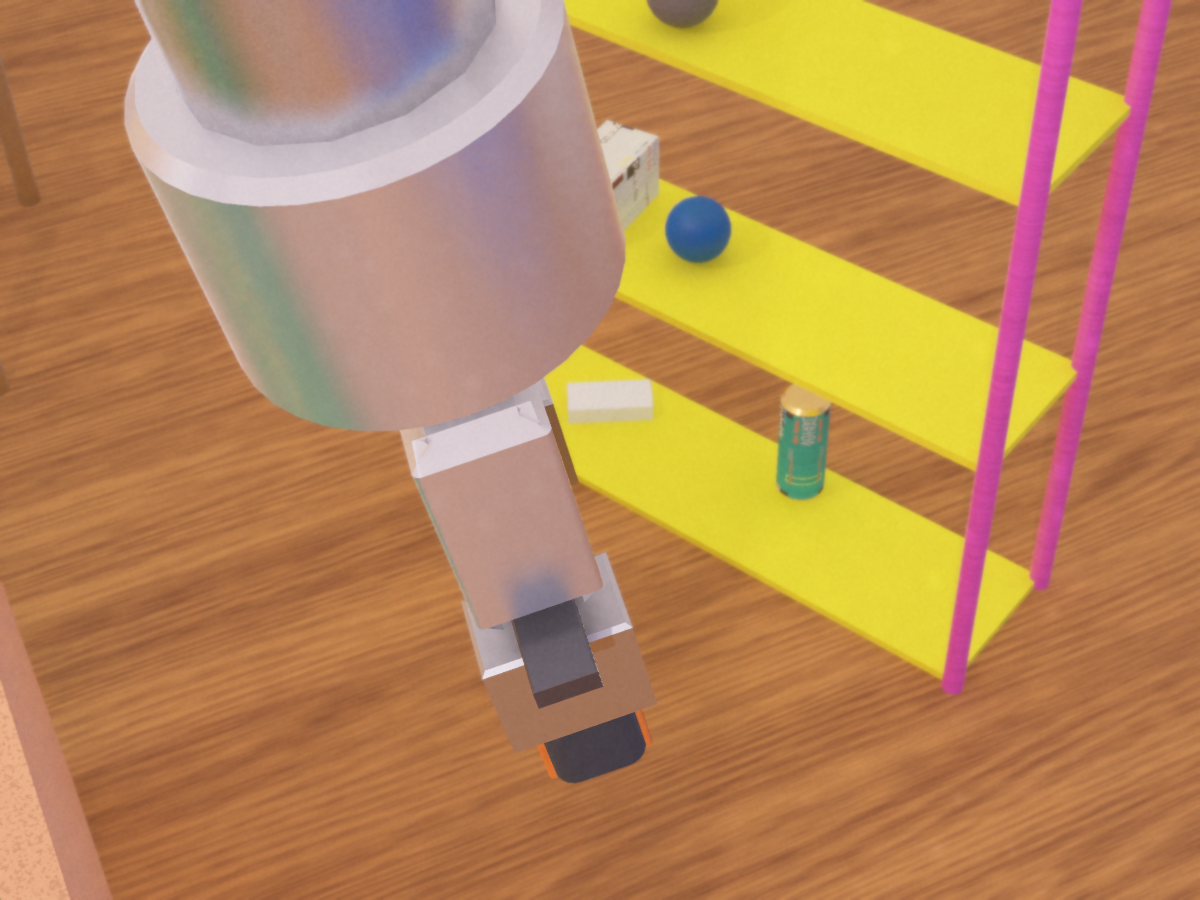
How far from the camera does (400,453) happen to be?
2.156 meters

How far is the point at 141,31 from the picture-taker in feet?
9.260

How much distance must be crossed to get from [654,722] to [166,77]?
5.255 ft

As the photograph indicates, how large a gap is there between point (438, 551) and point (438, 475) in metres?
1.729

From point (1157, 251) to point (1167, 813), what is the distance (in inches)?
34.11

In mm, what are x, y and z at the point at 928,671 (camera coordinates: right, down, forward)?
(331, 223, 1907)

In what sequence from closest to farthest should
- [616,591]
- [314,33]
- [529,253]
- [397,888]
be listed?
[314,33]
[529,253]
[616,591]
[397,888]

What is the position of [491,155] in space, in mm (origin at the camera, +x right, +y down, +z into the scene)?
(-17, -45, 290)

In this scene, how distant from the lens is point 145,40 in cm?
280.4

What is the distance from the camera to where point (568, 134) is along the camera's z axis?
0.305m

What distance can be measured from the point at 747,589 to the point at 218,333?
0.757 metres

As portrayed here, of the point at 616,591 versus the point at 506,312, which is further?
the point at 616,591

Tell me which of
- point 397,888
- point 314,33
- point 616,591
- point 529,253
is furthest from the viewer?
point 397,888

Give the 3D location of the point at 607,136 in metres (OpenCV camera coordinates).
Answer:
(0.008, -0.322, 1.943)

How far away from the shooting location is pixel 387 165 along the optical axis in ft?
0.929

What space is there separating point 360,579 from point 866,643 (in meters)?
0.537

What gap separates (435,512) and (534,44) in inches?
3.33

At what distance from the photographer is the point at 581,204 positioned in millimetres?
314

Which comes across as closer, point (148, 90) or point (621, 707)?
point (148, 90)

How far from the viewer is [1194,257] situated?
2.379m

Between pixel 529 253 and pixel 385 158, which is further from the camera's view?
pixel 529 253

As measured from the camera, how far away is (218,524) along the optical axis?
2.081 m

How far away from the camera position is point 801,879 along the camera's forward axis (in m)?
1.737
